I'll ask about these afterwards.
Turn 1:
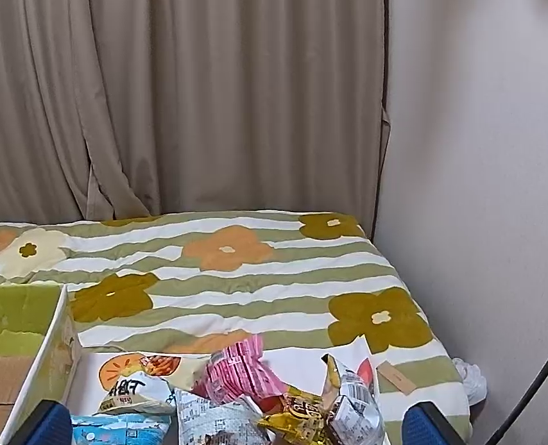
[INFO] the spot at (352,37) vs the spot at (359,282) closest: the spot at (359,282)
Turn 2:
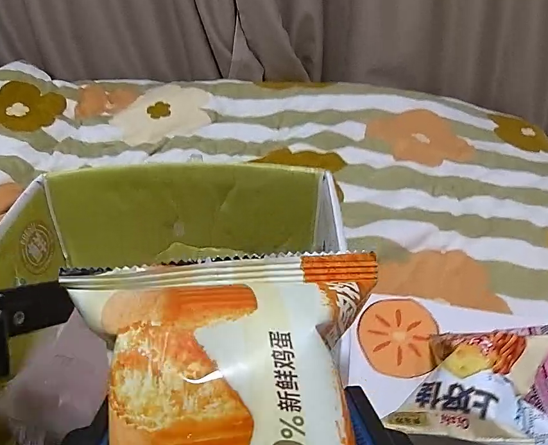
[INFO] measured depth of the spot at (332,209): 26.4 cm
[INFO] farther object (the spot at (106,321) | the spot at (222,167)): the spot at (222,167)
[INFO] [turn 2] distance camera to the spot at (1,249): 25.7 cm
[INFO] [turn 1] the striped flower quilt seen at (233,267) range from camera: 116.7 cm
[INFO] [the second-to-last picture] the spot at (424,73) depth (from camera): 117.0 cm
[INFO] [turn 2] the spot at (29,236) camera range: 29.2 cm
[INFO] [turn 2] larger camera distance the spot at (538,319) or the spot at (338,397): the spot at (538,319)
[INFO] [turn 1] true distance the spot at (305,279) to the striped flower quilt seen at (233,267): 21.9 cm
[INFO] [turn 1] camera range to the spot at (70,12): 115.1 cm
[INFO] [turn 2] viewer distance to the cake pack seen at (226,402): 8.5 cm
